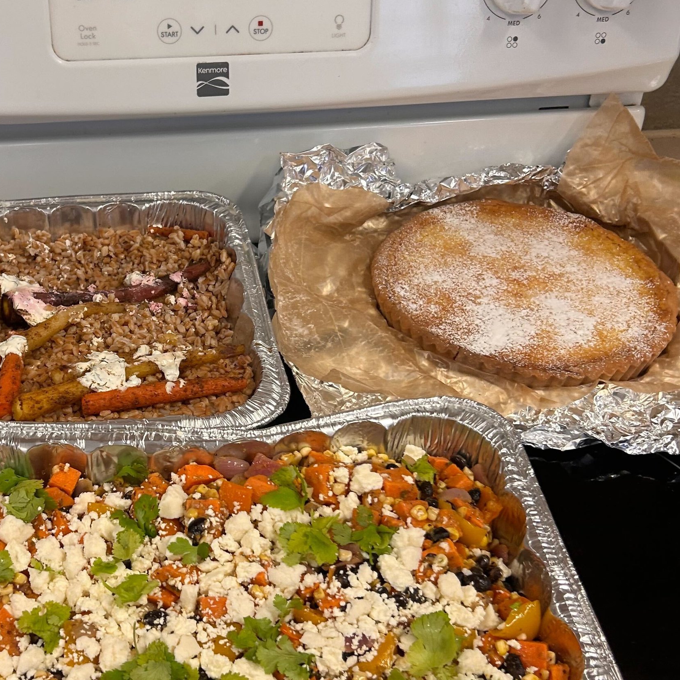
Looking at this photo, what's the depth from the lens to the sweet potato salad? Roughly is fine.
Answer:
790 millimetres
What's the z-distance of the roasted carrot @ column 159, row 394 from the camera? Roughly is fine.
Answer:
960 millimetres
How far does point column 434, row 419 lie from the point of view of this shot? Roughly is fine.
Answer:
926 millimetres
